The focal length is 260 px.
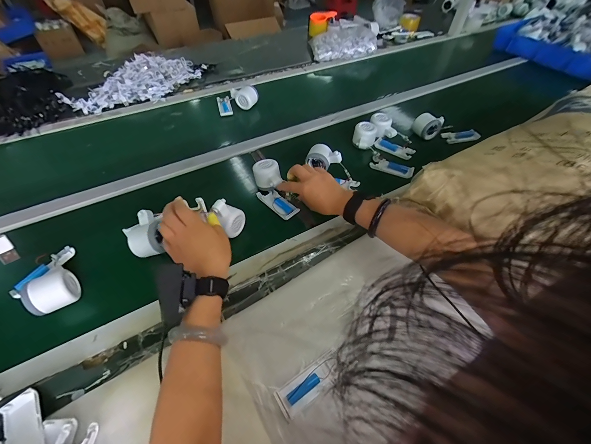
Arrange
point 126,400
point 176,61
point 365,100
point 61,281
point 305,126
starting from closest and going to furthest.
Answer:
point 126,400, point 61,281, point 305,126, point 176,61, point 365,100

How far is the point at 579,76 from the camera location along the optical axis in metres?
1.189

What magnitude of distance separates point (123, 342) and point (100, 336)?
4.0cm

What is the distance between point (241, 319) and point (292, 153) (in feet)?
1.501

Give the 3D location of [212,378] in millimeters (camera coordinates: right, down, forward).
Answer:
(-91, 172, 288)

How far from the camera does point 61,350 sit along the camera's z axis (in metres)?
0.388

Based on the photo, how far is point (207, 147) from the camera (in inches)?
31.38

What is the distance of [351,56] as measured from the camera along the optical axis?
1035 millimetres

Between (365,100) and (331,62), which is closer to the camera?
(331,62)

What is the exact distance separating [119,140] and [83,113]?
16.5 centimetres

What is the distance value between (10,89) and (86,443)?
1024mm

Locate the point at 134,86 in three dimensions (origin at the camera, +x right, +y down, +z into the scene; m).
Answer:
(-0.500, -0.419, 0.814)

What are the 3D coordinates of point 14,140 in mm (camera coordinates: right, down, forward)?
(-755, -218, 705)

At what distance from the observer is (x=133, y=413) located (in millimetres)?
339

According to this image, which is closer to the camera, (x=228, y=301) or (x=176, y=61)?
(x=228, y=301)

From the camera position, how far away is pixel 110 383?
0.360 metres

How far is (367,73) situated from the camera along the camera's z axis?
43.48 inches

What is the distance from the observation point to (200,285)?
13.30 inches

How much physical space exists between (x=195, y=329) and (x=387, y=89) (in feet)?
4.568

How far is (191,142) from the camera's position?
781 millimetres

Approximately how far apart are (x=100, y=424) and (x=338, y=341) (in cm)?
32.7

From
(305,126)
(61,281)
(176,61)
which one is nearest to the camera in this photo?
(61,281)

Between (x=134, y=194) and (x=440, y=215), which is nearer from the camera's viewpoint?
(x=440, y=215)
